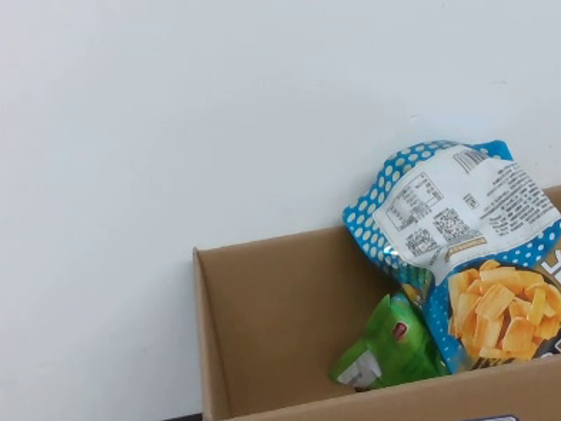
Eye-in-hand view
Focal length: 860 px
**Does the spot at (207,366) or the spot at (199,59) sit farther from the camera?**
I'd go with the spot at (199,59).

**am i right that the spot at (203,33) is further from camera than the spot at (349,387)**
No.

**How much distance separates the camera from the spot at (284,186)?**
The depth is 64.0 cm.

